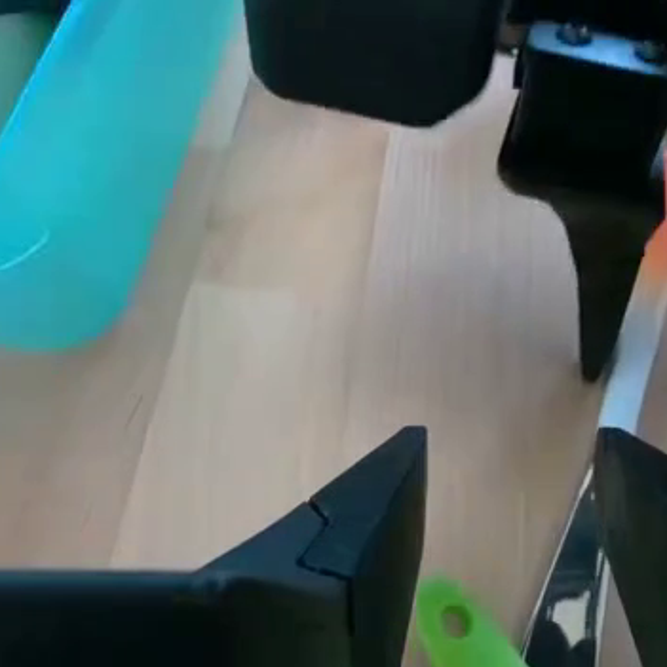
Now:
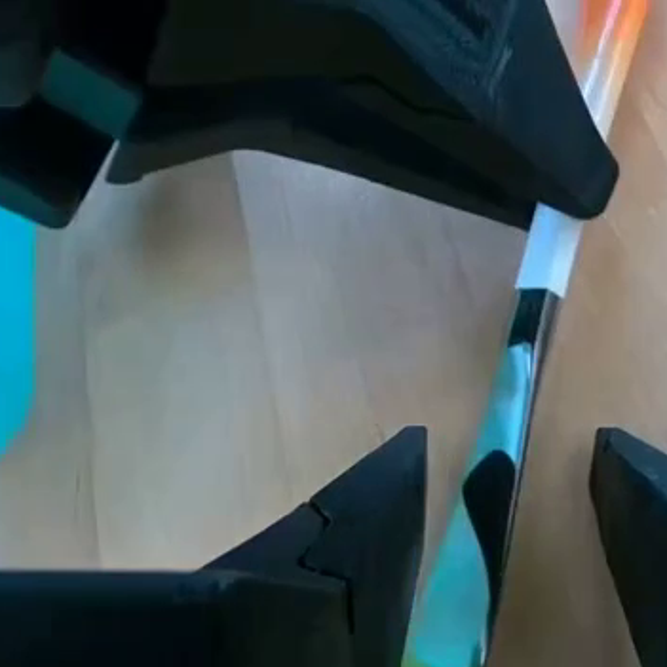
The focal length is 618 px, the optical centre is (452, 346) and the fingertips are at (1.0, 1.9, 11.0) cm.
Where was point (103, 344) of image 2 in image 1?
[205, 299]
